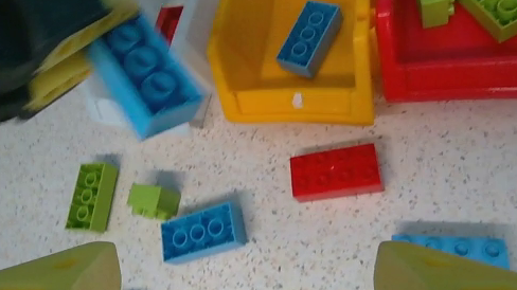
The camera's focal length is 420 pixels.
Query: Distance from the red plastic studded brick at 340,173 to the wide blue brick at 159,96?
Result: ~6.4 inches
